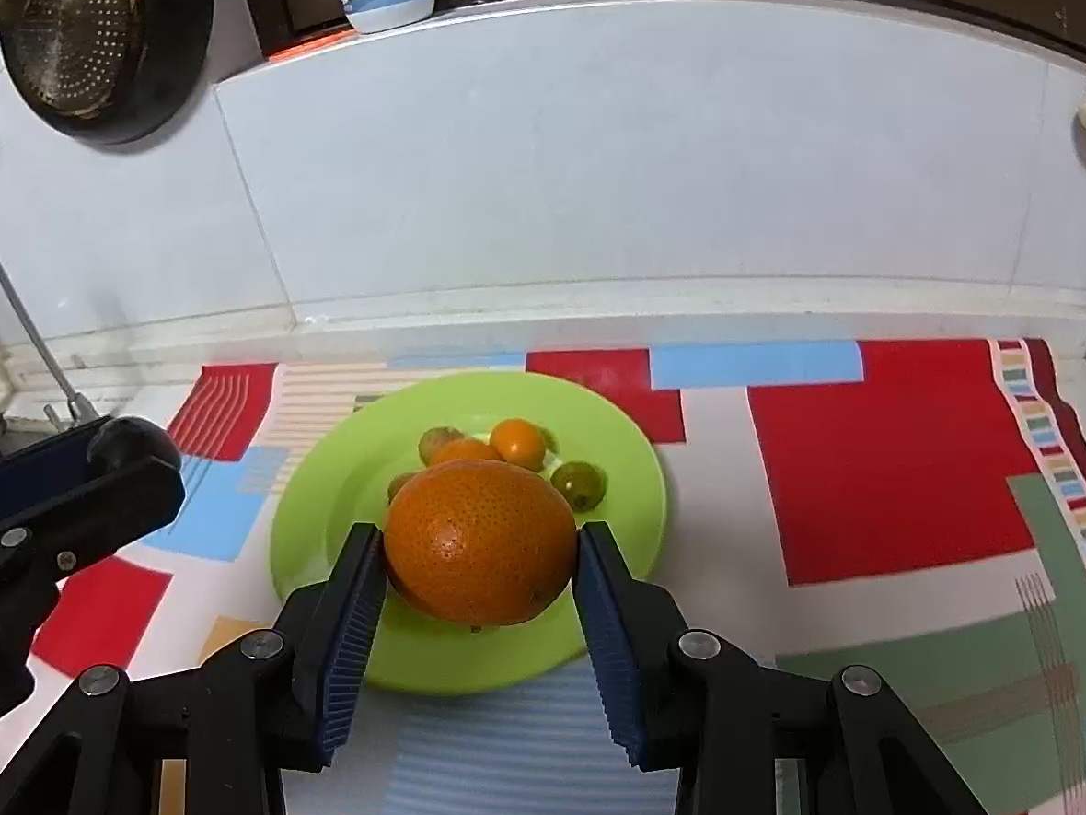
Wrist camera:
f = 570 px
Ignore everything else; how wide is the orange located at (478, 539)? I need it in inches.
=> 1.5 inches
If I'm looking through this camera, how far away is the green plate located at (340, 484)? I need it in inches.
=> 13.1 inches
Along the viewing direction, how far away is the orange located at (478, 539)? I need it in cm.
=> 10.3 centimetres
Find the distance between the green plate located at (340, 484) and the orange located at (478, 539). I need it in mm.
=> 247 millimetres
